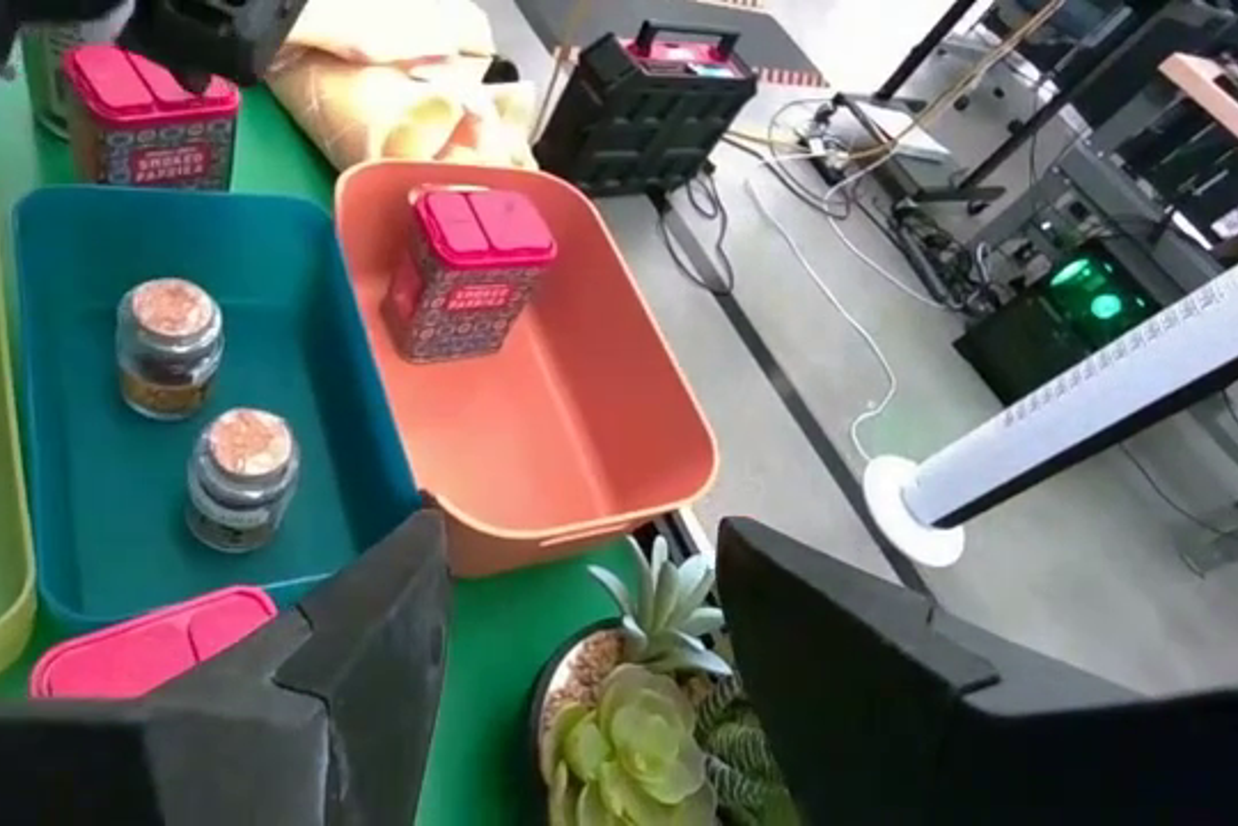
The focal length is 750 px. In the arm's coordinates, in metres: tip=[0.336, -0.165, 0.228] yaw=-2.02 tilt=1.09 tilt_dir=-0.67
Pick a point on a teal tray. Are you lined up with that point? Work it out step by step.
Teal tray: at (67, 414)
Spot straight below the gripper: (320, 821)
Error right in the image ~ -0.133 m
Error up in the image ~ 0.142 m
Image right, in the arm's axes = (cos(yaw), sin(yaw)) = (cos(-2.02), sin(-2.02)) = (-0.434, -0.901)
Image up, in the arm's axes = (-sin(yaw), cos(yaw)) = (0.901, -0.434)
Move = error right * image right + error up * image up = -0.133 * (-0.434, -0.901) + 0.142 * (0.901, -0.434) = (0.186, 0.058) m
Target = tip + move = (0.336, -0.165) + (0.186, 0.058) = (0.522, -0.107) m
Length of the move = sqrt(0.186**2 + 0.058**2) = 0.195 m
Lined up (within 0.02 m)? 0.195 >= 0.02, so no
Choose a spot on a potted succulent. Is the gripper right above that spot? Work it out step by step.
Potted succulent: at (640, 735)
Spot straight below the gripper: (320, 821)
Error right in the image ~ 0.088 m
Error up in the image ~ 0.019 m
Image right, in the arm's axes = (cos(yaw), sin(yaw)) = (cos(-2.02), sin(-2.02)) = (-0.434, -0.901)
Image up, in the arm's axes = (-sin(yaw), cos(yaw)) = (0.901, -0.434)
Move = error right * image right + error up * image up = 0.088 * (-0.434, -0.901) + 0.019 * (0.901, -0.434) = (-0.021, -0.088) m
Target = tip + move = (0.336, -0.165) + (-0.021, -0.088) = (0.315, -0.253) m
Length of the move = sqrt((-0.021)**2 + (-0.088)**2) = 0.090 m
Lined up (within 0.02 m)? 0.090 >= 0.02, so no
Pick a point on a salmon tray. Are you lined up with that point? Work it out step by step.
Salmon tray: at (640, 437)
Spot straight below the gripper: (320, 821)
Error right in the image ~ 0.124 m
Error up in the image ~ 0.180 m
Image right, in the arm's axes = (cos(yaw), sin(yaw)) = (cos(-2.02), sin(-2.02)) = (-0.434, -0.901)
Image up, in the arm's axes = (-sin(yaw), cos(yaw)) = (0.901, -0.434)
Move = error right * image right + error up * image up = 0.124 * (-0.434, -0.901) + 0.180 * (0.901, -0.434) = (0.108, -0.190) m
Target = tip + move = (0.336, -0.165) + (0.108, -0.190) = (0.444, -0.355) m
Length of the move = sqrt(0.108**2 + (-0.190)**2) = 0.219 m
Lined up (within 0.02 m)? 0.219 >= 0.02, so no
